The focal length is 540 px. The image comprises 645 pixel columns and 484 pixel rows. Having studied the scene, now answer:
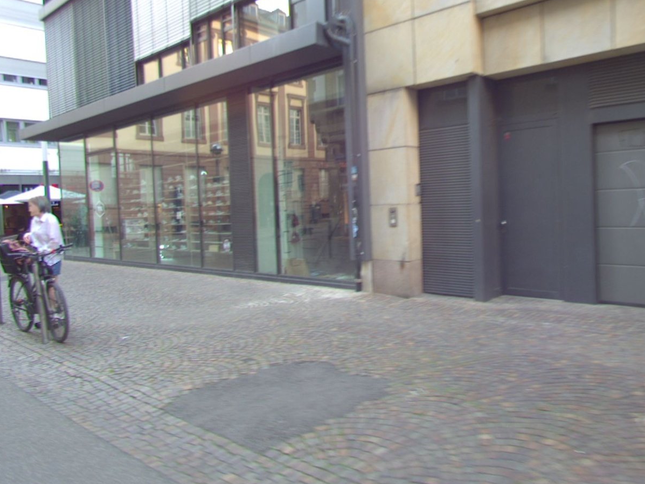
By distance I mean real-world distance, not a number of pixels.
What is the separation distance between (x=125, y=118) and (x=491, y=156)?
10.3 m

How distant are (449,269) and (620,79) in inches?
134

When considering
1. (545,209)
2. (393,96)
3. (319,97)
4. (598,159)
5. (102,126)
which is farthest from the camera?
(102,126)

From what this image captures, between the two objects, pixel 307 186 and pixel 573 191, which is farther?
pixel 307 186

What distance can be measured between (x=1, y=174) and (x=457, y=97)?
2605cm

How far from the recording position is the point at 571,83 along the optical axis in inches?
261

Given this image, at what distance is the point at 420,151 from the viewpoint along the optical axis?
8074 mm

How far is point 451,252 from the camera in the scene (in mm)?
7814

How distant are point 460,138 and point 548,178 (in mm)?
1390

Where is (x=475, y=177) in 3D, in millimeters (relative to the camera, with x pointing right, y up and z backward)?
(2130, 865, -7247)

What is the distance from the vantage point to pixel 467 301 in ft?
25.1

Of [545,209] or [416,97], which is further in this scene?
[416,97]

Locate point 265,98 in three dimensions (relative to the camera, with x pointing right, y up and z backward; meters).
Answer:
(-1.10, 2.78, -10.85)

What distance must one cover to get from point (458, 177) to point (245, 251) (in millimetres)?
5020

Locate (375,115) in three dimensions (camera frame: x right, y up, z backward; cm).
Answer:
(83, 193, -828)

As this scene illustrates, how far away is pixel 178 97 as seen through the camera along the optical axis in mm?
11887

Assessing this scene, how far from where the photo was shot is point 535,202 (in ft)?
23.4

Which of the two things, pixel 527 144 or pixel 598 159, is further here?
pixel 527 144

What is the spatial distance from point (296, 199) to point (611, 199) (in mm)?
6008

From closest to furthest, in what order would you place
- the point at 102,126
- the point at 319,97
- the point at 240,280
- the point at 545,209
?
the point at 545,209 → the point at 319,97 → the point at 240,280 → the point at 102,126

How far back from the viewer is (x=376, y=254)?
8.49 metres

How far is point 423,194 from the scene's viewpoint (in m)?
8.07

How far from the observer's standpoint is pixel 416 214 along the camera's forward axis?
807 centimetres
